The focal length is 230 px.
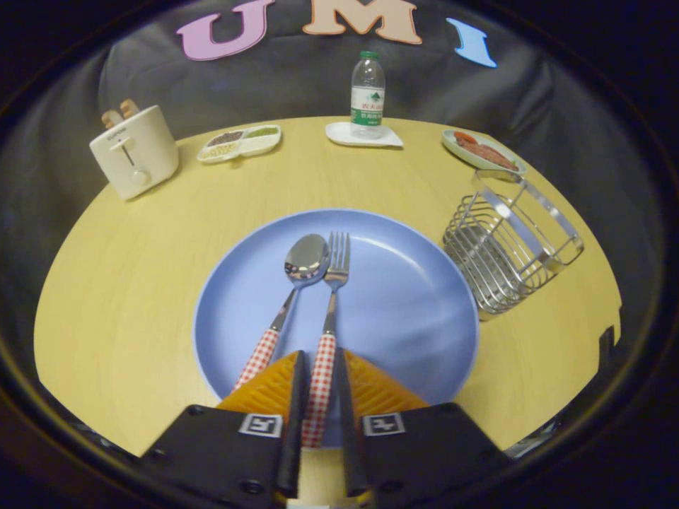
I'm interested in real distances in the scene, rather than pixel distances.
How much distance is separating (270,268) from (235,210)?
122 mm

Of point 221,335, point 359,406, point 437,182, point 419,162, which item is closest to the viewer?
point 359,406

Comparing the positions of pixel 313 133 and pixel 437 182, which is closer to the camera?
pixel 437 182

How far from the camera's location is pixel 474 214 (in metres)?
0.277

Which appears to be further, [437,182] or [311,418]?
[437,182]

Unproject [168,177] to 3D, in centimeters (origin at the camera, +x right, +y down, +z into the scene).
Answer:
(-30.5, -16.6, 31.5)

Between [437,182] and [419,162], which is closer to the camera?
[437,182]

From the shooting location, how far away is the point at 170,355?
0.468 feet

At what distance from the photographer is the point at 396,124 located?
0.503m

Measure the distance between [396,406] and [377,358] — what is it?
73 mm

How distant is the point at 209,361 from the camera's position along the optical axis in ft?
0.415

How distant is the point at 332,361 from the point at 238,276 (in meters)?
0.112

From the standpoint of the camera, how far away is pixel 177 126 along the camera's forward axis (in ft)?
1.577

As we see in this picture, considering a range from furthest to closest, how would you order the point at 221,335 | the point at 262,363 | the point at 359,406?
the point at 221,335 > the point at 262,363 > the point at 359,406

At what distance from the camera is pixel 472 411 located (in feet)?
0.380

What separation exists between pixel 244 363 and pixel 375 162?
1.175 ft

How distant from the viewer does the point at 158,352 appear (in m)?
0.142

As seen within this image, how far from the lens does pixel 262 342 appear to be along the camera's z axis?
0.454ft

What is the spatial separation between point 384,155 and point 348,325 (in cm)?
34.1

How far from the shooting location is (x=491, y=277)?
0.151m

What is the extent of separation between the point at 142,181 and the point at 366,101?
0.424 m

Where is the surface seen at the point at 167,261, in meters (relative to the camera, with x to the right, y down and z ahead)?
(-0.192, 0.007, 0.208)

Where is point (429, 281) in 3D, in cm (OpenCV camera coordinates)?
(7.8, 2.5, 18.8)
